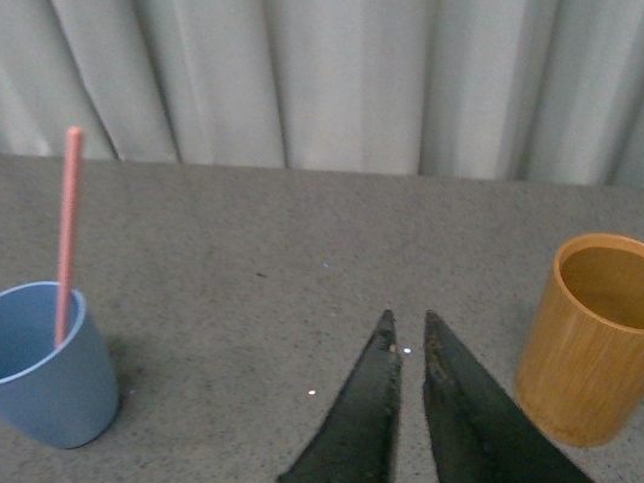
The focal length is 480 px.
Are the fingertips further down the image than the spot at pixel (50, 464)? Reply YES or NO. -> NO
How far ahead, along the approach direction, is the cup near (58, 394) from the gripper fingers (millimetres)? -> 122
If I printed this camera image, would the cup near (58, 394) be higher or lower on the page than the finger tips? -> lower
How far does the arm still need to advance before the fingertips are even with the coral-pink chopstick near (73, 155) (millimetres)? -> 185
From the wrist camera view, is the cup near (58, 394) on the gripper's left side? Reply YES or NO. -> YES
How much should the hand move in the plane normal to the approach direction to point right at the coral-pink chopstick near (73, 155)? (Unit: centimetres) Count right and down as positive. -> -17.8, 4.1
